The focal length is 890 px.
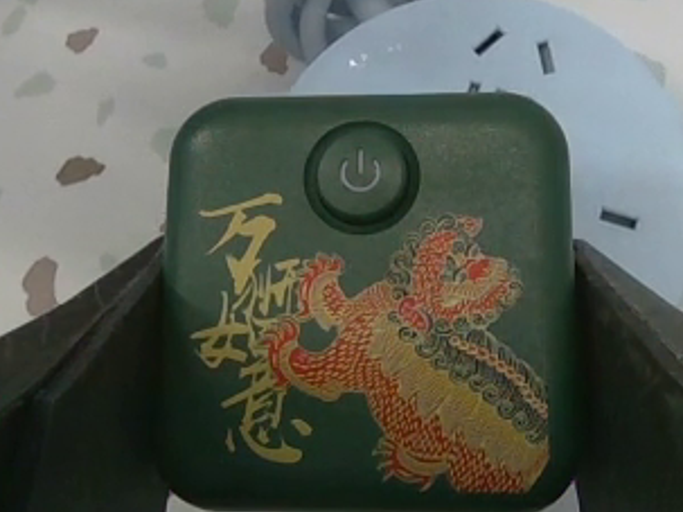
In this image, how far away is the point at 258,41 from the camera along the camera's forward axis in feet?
0.85

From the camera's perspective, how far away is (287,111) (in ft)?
0.41

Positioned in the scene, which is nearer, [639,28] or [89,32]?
[639,28]

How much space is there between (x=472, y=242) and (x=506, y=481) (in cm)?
3.1

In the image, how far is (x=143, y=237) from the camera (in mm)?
252

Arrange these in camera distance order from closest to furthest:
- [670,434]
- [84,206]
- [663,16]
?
1. [670,434]
2. [663,16]
3. [84,206]

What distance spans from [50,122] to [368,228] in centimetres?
18.0

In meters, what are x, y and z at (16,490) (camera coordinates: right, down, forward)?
(-0.028, 0.020, 0.082)

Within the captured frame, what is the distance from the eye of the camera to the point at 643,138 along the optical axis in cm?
18.8

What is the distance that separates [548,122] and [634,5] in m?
0.13

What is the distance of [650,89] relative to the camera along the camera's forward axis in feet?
0.62

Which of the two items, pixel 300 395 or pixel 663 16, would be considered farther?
pixel 663 16

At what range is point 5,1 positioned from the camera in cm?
28.9

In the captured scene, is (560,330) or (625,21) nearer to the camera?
(560,330)

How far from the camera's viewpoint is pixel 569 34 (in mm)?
194

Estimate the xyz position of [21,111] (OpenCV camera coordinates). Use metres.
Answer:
(-0.099, -0.045, 0.275)

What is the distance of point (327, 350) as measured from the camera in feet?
0.39

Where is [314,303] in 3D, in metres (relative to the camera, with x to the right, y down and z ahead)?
(-0.004, 0.006, 0.121)

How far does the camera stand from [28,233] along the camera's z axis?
262 mm

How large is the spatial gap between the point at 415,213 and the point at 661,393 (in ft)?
0.14

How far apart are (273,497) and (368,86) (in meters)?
0.11

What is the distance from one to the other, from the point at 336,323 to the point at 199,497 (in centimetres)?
2.9

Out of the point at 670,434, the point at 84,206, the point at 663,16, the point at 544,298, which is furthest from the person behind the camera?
the point at 84,206
